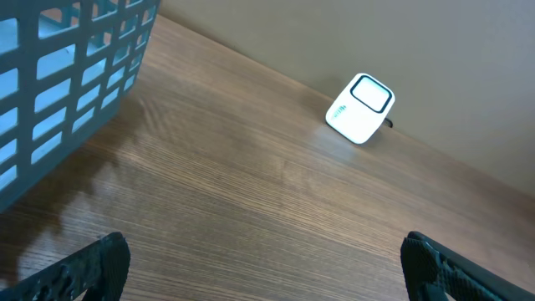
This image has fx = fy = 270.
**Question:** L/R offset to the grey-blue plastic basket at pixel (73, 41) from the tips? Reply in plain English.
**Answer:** Just about 0.101 m to the left.

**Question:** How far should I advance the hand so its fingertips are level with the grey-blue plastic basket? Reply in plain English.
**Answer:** The grey-blue plastic basket: 0.081 m.

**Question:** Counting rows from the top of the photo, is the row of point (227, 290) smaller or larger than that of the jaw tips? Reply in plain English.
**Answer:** The row number is larger for point (227, 290).

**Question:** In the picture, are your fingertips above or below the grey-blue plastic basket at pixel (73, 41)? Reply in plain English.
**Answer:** The fingertips appear below the grey-blue plastic basket at pixel (73, 41) in the picture.

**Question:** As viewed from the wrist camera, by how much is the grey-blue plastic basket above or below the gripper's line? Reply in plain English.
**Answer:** Jog 0.062 m up.

